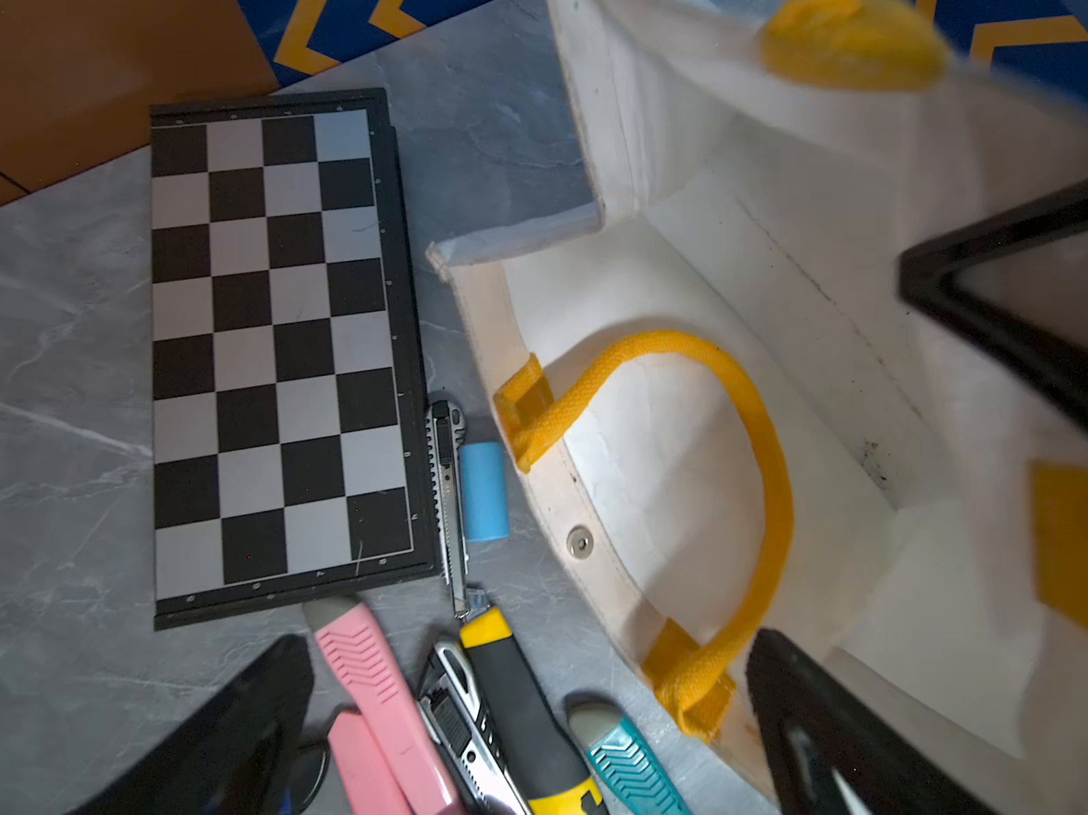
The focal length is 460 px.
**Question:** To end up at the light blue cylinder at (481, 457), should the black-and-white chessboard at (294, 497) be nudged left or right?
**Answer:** right

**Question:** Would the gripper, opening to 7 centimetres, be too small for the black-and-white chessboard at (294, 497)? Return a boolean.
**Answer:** True

